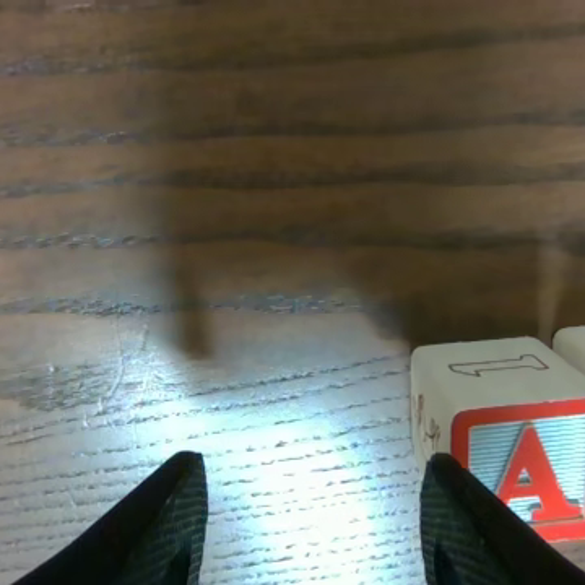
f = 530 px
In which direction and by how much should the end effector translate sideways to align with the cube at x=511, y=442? right: 0.04m
